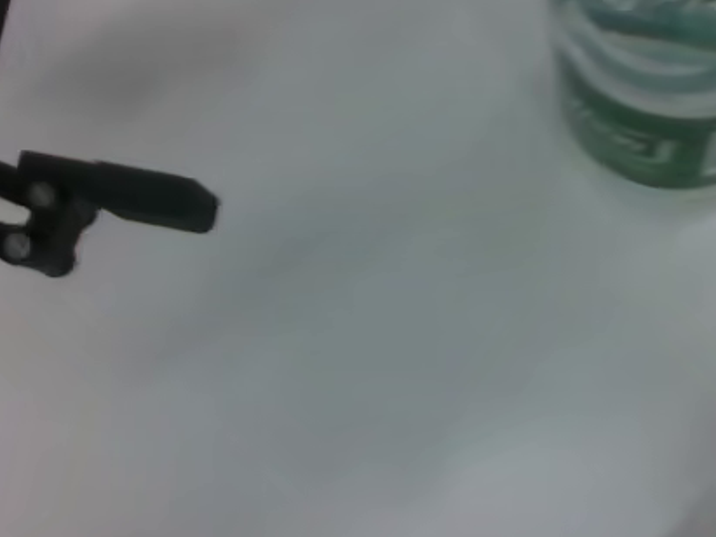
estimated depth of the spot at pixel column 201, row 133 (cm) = 32
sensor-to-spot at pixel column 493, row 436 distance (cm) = 28
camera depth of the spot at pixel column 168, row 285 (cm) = 31
